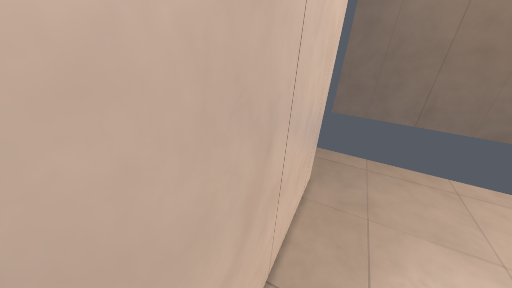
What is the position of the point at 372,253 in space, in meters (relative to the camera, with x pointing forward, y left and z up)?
(0.999, -0.577, -0.543)

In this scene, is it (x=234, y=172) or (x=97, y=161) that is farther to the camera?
(x=234, y=172)

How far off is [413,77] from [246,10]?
310.3 cm

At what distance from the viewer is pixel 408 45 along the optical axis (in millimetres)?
2432

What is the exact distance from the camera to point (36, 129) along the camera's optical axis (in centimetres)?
10.0

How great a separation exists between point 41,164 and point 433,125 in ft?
11.50

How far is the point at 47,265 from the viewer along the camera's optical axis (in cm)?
11.8

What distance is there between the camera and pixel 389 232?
1.12 metres

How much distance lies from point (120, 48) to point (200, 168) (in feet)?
0.46

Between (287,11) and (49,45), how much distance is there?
1.148 ft

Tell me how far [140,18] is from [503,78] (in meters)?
3.51

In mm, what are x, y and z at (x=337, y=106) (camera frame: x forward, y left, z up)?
(3050, -1232, 567)

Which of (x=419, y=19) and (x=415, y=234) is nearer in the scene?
(x=415, y=234)

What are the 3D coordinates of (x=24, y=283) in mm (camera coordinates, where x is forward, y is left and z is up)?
(111, 127, -76)

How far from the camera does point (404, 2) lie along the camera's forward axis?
230.5 centimetres

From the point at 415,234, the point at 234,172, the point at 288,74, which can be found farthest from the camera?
the point at 415,234

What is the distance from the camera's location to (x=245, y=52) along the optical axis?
10.21 inches

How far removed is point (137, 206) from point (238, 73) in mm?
184

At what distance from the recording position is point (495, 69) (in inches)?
86.45

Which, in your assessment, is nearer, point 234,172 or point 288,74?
point 234,172

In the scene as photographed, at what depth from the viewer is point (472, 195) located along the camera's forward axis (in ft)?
4.78

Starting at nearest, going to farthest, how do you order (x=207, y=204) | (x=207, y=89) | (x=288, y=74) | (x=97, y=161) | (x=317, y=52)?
(x=97, y=161) → (x=207, y=89) → (x=207, y=204) → (x=288, y=74) → (x=317, y=52)

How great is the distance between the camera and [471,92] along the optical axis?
7.705 feet
